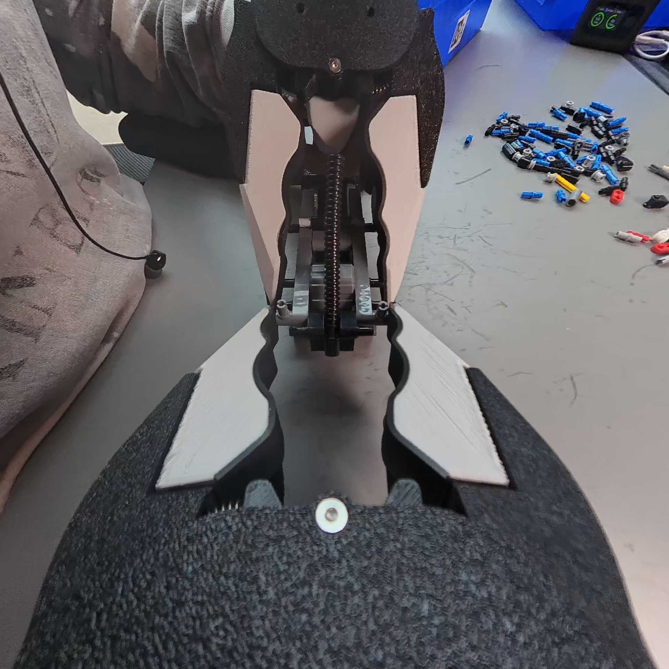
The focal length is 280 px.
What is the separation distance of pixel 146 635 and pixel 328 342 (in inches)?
4.29

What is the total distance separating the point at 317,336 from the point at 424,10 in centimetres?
15.4

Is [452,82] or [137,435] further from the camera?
[452,82]

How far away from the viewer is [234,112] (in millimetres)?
131

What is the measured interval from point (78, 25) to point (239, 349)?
0.33 meters

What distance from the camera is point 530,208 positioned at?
0.24 meters

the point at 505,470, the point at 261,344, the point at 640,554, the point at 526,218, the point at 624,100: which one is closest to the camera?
the point at 505,470

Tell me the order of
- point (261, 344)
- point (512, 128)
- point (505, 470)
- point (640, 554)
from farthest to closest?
point (512, 128) > point (640, 554) > point (261, 344) > point (505, 470)

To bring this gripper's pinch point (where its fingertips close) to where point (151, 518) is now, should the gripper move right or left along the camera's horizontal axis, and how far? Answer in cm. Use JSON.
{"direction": "left", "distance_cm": 3.6}

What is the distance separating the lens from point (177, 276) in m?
0.22

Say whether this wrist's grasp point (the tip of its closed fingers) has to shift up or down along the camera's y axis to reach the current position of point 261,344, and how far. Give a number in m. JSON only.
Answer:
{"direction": "down", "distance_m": 0.018}

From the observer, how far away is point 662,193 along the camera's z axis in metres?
0.25

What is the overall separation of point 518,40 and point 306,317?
1.877 feet

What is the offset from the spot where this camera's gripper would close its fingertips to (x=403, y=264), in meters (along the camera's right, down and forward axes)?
(0.038, -0.024, 0.001)

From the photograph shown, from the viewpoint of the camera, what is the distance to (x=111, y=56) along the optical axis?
24.1 cm

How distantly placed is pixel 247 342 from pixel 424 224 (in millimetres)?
198

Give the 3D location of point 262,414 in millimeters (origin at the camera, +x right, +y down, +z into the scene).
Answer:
(-20, 22, 76)

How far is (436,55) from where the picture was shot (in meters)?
0.13

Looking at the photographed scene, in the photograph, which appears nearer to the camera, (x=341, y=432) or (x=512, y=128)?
(x=341, y=432)

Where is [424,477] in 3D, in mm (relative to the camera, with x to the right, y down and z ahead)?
(21, 34, 66)

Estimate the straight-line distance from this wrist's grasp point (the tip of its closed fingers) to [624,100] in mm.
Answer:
458

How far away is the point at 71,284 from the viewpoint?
0.17 m

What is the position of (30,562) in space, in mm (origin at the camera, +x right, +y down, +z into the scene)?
(-147, 110, 135)

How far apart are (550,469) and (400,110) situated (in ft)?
0.51

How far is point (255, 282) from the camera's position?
0.698 ft

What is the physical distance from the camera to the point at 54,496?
0.487 feet

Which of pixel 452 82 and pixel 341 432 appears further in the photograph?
pixel 452 82
